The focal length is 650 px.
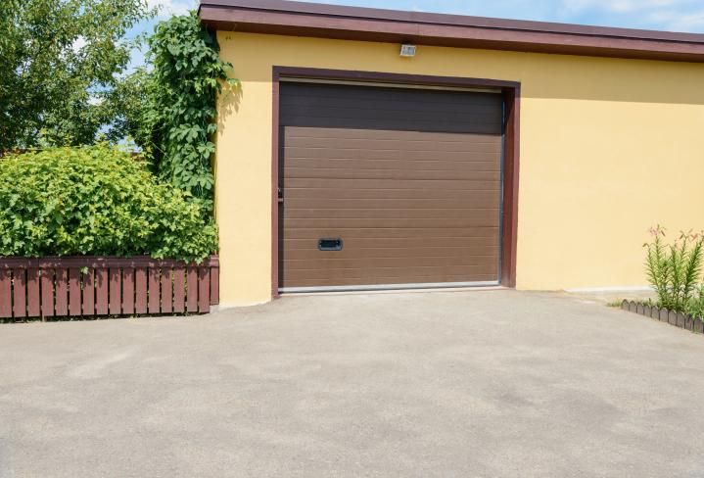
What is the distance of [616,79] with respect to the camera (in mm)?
8977

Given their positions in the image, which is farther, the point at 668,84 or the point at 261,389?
the point at 668,84

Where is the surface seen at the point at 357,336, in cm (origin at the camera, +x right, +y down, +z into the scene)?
(6, 91, 614)

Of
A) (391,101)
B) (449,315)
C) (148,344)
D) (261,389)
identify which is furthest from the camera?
(391,101)

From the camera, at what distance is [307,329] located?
21.1 feet

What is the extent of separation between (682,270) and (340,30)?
472 cm

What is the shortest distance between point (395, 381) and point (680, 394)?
6.43ft

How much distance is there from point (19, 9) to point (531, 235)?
891cm

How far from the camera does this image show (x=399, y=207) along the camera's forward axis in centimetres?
855

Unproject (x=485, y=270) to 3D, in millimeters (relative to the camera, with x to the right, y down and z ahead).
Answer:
(1817, 434, 8938)

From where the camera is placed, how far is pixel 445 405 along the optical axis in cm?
423

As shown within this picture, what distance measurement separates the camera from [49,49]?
37.2ft

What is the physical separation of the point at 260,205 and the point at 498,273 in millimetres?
3427

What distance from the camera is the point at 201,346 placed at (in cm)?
580

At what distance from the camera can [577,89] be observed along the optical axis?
29.0ft

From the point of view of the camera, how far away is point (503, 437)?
12.1ft

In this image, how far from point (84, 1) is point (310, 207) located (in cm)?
688

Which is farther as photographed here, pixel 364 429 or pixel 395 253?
pixel 395 253

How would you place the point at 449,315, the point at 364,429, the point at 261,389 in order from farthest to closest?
1. the point at 449,315
2. the point at 261,389
3. the point at 364,429

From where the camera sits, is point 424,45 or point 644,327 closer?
point 644,327

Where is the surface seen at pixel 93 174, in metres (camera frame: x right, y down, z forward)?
(-2.74, -0.68, 6.95)

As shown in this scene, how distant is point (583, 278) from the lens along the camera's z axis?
899 centimetres

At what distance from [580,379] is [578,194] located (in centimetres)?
462
